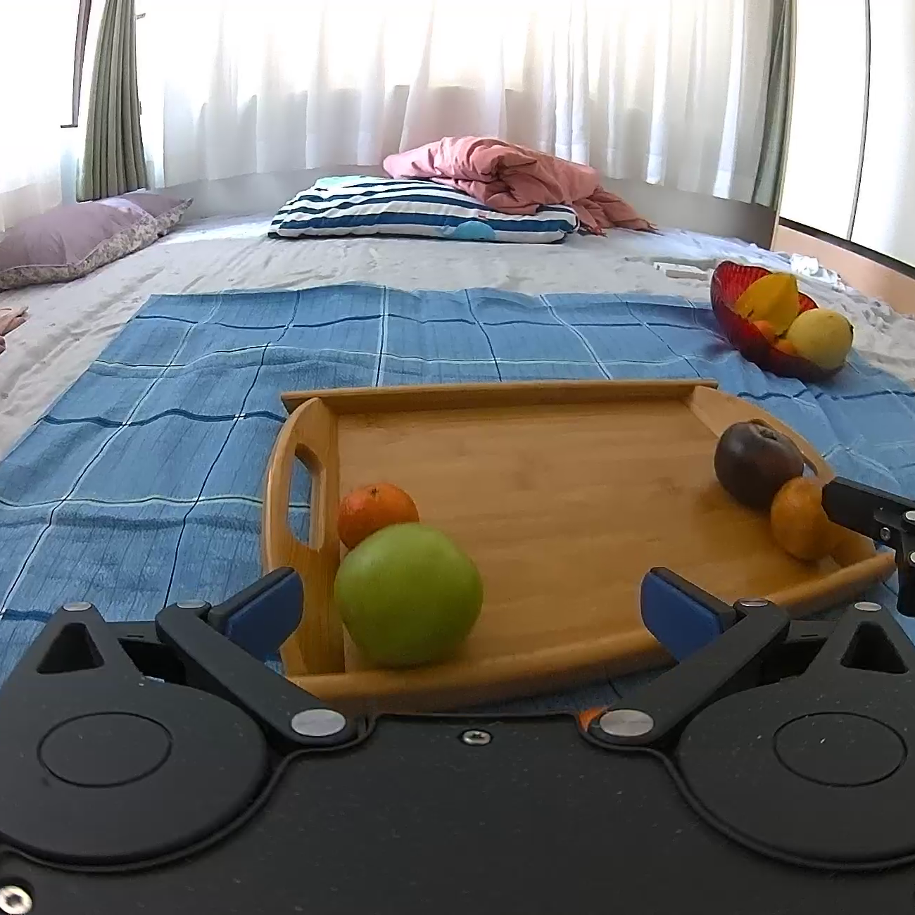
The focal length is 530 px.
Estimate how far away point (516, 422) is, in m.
0.392
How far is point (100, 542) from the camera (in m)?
0.253
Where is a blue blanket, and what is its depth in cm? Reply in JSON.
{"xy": [127, 437], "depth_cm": 34.4}
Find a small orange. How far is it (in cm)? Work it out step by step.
Position in the image: (376, 511)
Edges: (338, 525), (409, 496)
Size in the image = √((409 - 338)² + (525 - 496)²) = 77 px
Real size ≈ 3.8 cm
Depth = focal length · real size / size in the image = 530 · 3.8 / 77 = 26.2 cm
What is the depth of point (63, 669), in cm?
6.5
